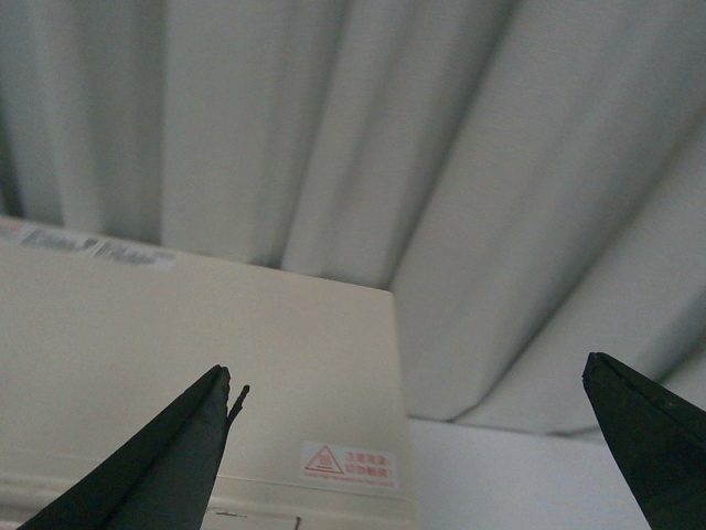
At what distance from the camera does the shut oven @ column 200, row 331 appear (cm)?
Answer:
30.1 centimeters from the camera.
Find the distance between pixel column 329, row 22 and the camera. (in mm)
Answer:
Pixel column 329, row 22 sits about 269 millimeters away.
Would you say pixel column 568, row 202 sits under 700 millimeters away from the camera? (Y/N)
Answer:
Y.
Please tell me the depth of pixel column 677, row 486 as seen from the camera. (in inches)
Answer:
The camera is 3.0 inches from pixel column 677, row 486.
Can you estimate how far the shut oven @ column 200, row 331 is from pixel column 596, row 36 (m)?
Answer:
approx 0.315 meters
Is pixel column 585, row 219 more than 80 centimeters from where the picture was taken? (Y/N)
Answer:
N.
